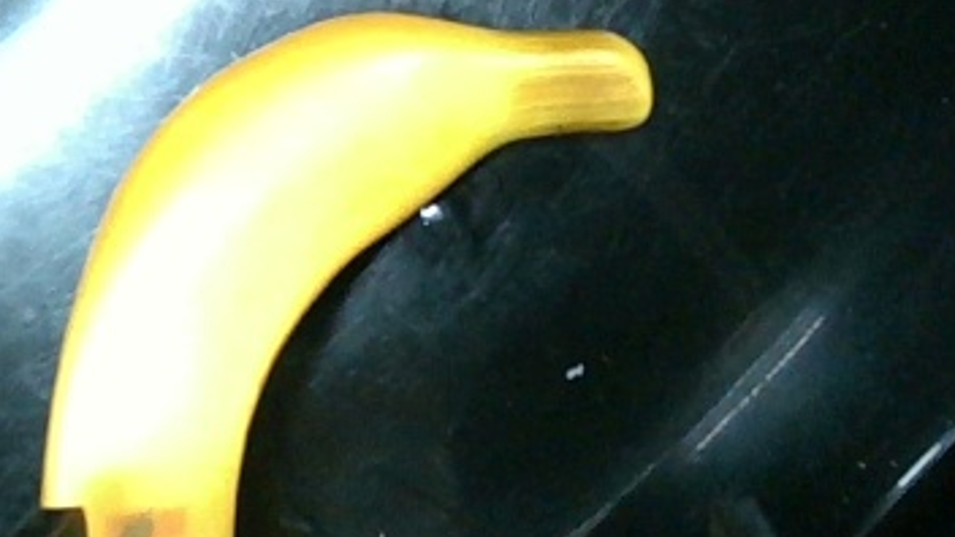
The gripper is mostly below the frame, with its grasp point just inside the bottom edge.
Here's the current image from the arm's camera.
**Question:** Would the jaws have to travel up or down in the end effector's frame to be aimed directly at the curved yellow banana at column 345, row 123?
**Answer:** Up.

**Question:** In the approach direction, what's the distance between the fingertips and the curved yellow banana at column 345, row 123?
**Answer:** 0.8 centimetres.

